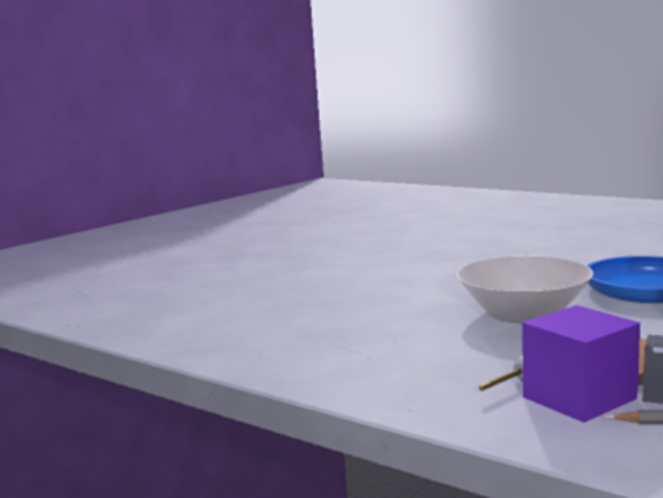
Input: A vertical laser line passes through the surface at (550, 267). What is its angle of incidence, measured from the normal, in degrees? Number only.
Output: 56
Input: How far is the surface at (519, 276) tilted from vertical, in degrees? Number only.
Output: 39
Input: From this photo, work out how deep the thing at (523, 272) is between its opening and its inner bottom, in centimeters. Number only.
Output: 3.6
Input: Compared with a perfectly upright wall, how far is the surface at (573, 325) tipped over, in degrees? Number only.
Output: 90
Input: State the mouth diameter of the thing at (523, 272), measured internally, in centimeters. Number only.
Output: 11.9
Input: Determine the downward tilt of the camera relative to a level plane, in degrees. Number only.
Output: 13
